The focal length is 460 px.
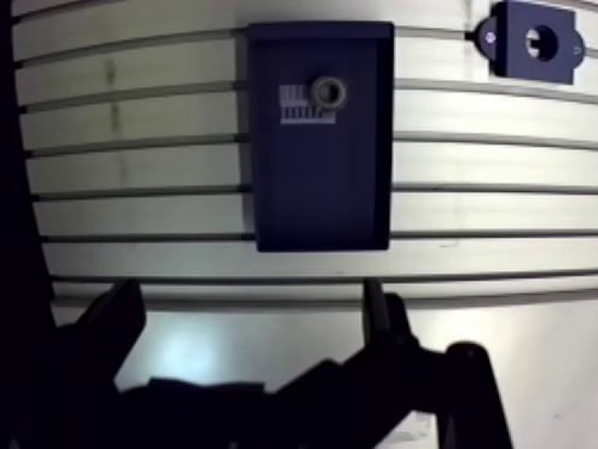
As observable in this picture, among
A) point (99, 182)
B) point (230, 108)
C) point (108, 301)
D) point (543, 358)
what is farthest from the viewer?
point (543, 358)

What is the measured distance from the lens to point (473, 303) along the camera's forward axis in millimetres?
473

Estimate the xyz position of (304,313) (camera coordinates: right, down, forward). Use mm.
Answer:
(6, 94, 478)

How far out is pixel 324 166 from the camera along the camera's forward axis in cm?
42.8

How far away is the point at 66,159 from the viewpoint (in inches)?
17.39

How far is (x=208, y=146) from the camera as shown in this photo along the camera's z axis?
432mm

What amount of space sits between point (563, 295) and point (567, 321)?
0.04 metres

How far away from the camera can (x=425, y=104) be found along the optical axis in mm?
409

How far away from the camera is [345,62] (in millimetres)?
393

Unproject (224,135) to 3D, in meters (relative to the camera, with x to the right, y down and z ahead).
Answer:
(-0.072, -0.086, 0.434)

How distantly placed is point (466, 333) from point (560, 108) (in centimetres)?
26.8

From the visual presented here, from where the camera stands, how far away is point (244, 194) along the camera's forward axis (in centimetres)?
44.7

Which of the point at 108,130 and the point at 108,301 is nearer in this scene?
the point at 108,301

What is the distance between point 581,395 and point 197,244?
1.777 ft

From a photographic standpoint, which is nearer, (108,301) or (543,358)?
(108,301)

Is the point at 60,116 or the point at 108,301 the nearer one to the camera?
the point at 108,301

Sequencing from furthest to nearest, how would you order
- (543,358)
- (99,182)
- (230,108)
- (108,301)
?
(543,358), (99,182), (230,108), (108,301)

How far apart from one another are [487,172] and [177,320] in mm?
364

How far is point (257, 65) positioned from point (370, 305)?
30.2cm

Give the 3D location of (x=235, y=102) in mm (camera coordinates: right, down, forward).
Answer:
(-60, -114, 417)

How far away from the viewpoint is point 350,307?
1.568 ft

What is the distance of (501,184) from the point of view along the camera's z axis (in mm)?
436

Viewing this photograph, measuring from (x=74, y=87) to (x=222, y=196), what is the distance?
0.641ft
